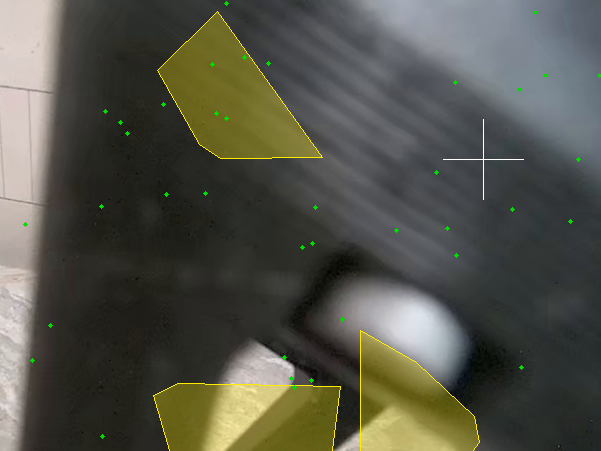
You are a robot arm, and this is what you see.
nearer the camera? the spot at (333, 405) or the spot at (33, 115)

The spot at (333, 405)

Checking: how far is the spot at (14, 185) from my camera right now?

Approx. 67.6 cm

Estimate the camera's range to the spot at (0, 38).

Approx. 61.7 cm

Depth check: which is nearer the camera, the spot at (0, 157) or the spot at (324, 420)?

The spot at (324, 420)

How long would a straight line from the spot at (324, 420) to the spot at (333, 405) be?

Approx. 0.3 cm

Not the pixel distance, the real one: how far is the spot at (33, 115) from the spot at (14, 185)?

Approx. 8.5 cm

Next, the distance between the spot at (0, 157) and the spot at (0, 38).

Approx. 12.3 cm

